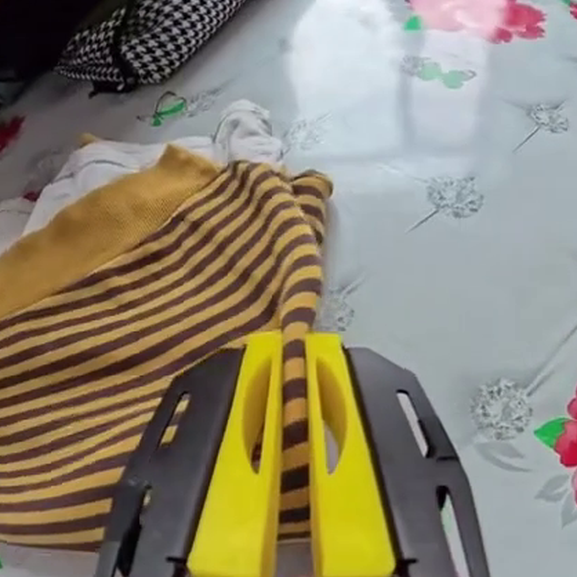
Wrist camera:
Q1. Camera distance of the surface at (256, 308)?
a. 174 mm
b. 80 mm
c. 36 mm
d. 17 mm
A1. a. 174 mm

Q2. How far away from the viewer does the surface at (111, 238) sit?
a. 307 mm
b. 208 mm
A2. b. 208 mm

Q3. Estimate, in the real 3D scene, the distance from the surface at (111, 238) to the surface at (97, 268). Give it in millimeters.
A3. 20 mm

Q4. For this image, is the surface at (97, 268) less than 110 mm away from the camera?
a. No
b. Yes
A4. a. No

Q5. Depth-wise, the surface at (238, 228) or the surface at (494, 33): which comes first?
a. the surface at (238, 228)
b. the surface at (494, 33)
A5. a. the surface at (238, 228)

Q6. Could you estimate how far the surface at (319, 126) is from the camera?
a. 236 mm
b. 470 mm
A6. a. 236 mm

